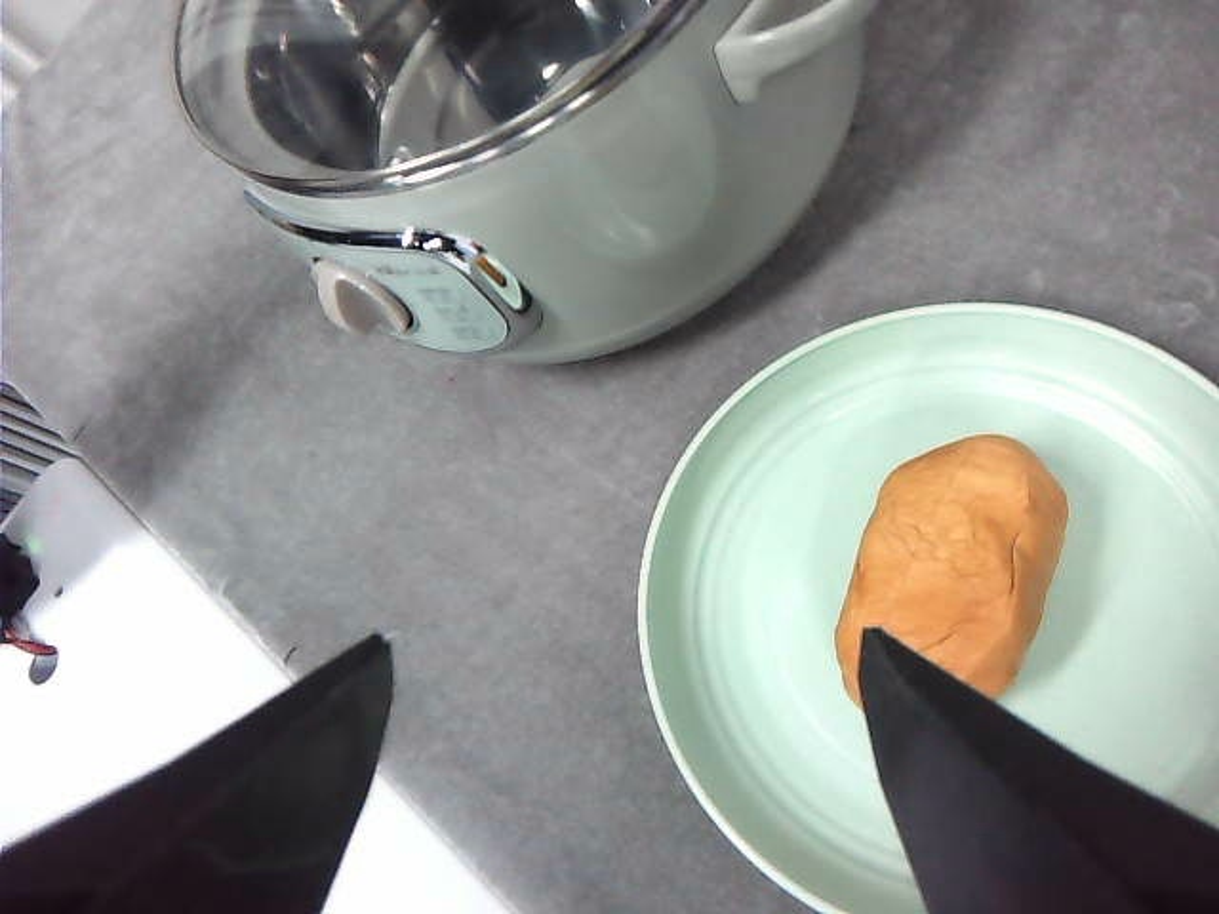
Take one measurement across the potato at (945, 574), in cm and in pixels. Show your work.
Real size ≈ 5.2 cm
Opposite edges: (859, 550), (1046, 602)
Size in the image = sqrt((1046 - 859)^2 + (602 - 550)^2) = 194 px
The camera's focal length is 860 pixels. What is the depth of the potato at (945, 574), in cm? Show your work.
Depth = focal length * real size / size in the image = 860 * 5.2 / 194 = 23.1 cm
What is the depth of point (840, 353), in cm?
31.0
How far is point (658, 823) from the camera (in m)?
0.295
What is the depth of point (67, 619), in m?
0.436
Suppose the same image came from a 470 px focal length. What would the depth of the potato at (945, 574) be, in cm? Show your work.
Depth = focal length * real size / size in the image = 470 * 5.2 / 194 = 12.6 cm
